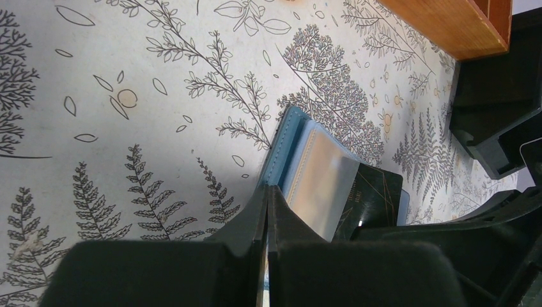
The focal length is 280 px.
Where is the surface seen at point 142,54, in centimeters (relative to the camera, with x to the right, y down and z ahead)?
(-5.3, -4.2, 11.2)

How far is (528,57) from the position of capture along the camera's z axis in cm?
28.9

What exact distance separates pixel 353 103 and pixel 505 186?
51.5 cm

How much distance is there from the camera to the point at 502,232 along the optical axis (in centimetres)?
16.0

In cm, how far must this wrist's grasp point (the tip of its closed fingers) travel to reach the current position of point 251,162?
1.8

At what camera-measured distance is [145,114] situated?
11.4cm

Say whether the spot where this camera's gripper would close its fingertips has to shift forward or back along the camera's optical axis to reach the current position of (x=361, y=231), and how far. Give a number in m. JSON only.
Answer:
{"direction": "forward", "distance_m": 0.039}

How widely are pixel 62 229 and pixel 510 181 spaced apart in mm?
717

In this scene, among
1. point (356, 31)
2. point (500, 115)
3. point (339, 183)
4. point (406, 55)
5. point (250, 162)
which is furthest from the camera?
point (500, 115)

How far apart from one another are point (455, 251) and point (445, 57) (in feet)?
0.79

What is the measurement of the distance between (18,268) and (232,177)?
3.39 inches

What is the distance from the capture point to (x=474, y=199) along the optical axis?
0.40 m

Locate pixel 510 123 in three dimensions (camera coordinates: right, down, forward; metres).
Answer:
(0.240, -0.034, 0.275)

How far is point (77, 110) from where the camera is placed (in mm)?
99

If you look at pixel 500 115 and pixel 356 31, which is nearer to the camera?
pixel 356 31

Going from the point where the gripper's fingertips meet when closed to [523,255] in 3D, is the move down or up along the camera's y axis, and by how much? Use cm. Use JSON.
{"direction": "down", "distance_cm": 3.6}

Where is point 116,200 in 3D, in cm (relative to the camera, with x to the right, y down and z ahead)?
(-6.2, 1.7, 10.8)

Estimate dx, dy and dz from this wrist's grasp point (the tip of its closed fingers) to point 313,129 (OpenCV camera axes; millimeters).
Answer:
(27, -35, 17)

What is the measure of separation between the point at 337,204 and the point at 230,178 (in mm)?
78

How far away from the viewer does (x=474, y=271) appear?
0.534ft

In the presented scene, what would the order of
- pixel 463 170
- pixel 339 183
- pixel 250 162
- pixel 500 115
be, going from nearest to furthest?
pixel 250 162
pixel 339 183
pixel 500 115
pixel 463 170

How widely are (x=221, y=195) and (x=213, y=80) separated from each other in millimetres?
56

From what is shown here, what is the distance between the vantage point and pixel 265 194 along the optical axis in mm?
127

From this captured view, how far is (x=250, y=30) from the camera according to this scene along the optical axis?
0.14 m

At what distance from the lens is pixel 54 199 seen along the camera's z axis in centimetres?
9.6

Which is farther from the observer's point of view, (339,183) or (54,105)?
(339,183)

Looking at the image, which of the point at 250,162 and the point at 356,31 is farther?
the point at 356,31
